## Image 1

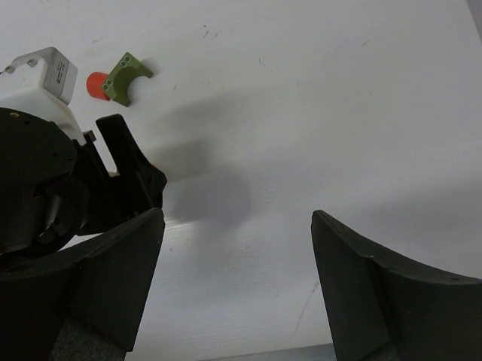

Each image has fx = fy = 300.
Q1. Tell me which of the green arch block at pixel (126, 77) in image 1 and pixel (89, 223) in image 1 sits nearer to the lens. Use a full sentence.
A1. Between the green arch block at pixel (126, 77) in image 1 and pixel (89, 223) in image 1, the one that comes first in depth is pixel (89, 223) in image 1.

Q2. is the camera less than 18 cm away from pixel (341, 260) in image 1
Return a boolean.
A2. True

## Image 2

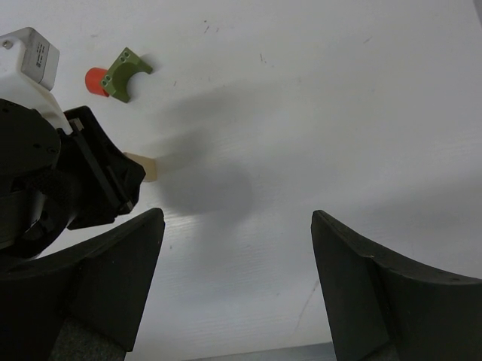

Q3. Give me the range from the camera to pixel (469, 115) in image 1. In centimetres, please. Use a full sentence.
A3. Pixel (469, 115) in image 1 has a depth from the camera of 31 cm.

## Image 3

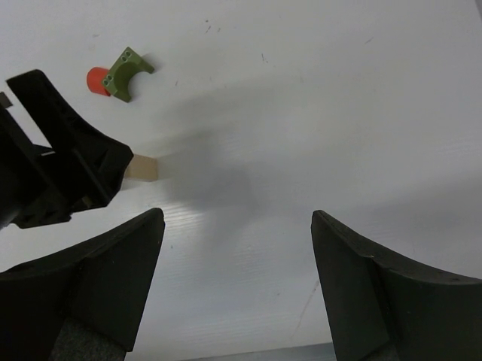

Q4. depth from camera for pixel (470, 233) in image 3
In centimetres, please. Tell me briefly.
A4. The depth at pixel (470, 233) in image 3 is 30 cm.

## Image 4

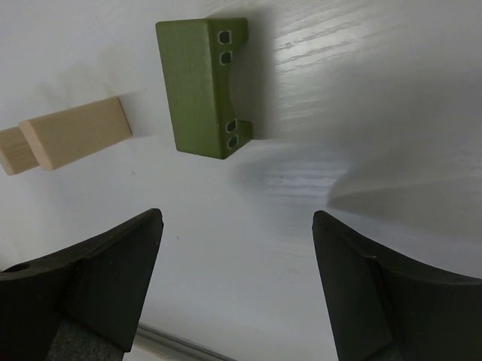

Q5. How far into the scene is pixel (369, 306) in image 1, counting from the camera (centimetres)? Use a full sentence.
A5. The range from the camera to pixel (369, 306) in image 1 is 8 cm.

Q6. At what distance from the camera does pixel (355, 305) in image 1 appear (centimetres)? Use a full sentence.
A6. The camera is separated from pixel (355, 305) in image 1 by 9 cm.

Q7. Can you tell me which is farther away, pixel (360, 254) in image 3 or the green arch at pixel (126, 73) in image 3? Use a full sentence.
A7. Between pixel (360, 254) in image 3 and the green arch at pixel (126, 73) in image 3, the more distant from the lens is the green arch at pixel (126, 73) in image 3.

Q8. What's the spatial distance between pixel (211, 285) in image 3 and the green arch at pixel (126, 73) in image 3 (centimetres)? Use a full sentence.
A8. The Euclidean distance from pixel (211, 285) in image 3 to the green arch at pixel (126, 73) in image 3 measures 29 cm.

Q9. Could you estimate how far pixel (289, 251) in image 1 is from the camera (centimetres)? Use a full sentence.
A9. Measured from the camera, pixel (289, 251) in image 1 is 34 cm away.

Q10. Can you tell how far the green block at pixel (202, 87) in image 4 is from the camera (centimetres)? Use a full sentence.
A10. Seen from the camera, the green block at pixel (202, 87) in image 4 lies at a depth of 12 cm.

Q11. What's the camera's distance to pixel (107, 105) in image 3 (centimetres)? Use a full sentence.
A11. Seen from the camera, pixel (107, 105) in image 3 lies at a depth of 40 cm.

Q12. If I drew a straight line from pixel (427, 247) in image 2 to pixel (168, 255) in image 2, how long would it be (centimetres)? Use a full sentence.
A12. A straight line from pixel (427, 247) in image 2 to pixel (168, 255) in image 2 would be 29 cm long.

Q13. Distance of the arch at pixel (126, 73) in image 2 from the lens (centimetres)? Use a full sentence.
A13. The distance from the camera to the arch at pixel (126, 73) in image 2 is 39 cm.

